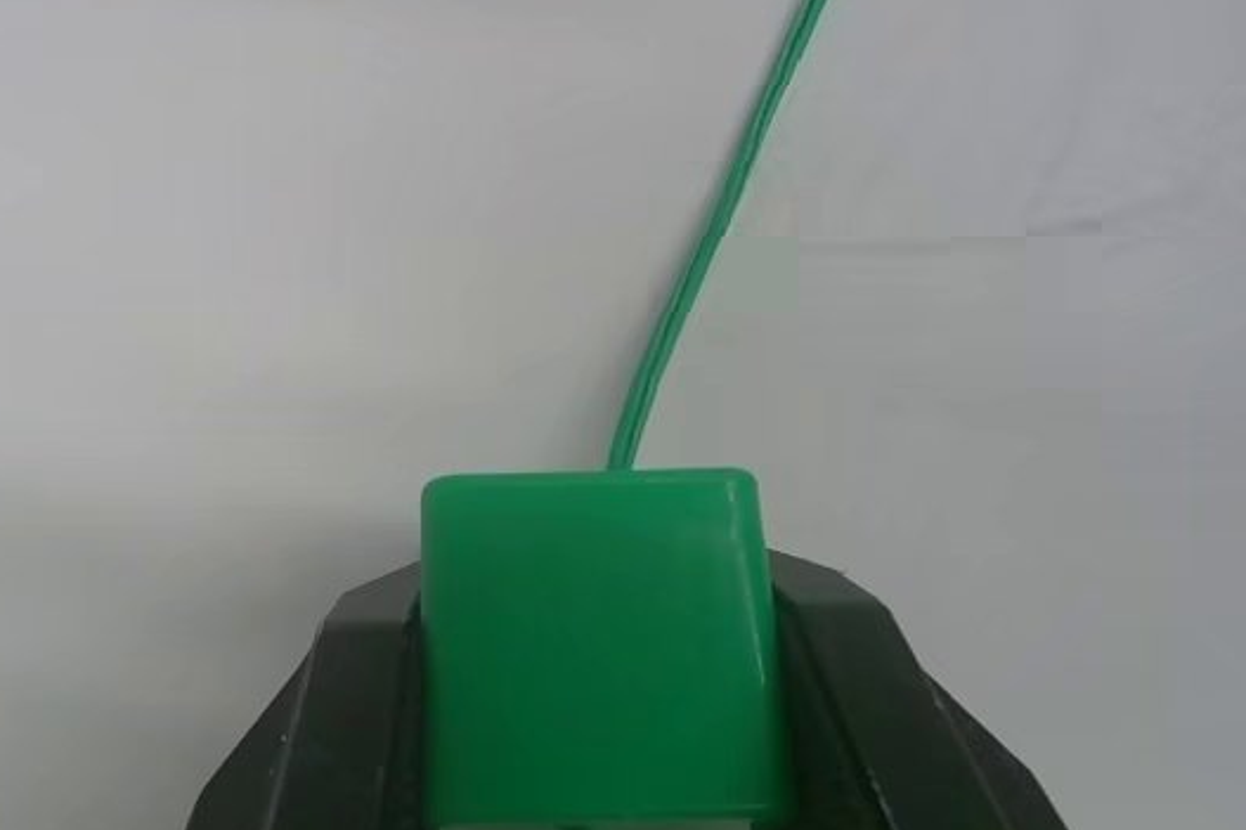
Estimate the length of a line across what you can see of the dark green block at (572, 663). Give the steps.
True size ~ 2.7 cm
Endpoints: (428, 669), (771, 656)
Size in pixels = sqrt((771 - 428)**2 + (669 - 656)**2) = 343 px
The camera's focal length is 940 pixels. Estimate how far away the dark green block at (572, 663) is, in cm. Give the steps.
Distance = focal length * true size / size in pixels = 940 * 2.7 / 343 = 7.4 cm
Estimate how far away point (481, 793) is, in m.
0.070
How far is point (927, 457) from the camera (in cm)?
11.2
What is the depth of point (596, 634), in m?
0.073
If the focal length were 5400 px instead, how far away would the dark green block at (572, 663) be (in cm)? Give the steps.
Distance = focal length * true size / size in pixels = 5400 * 2.7 / 343 = 42.5 cm
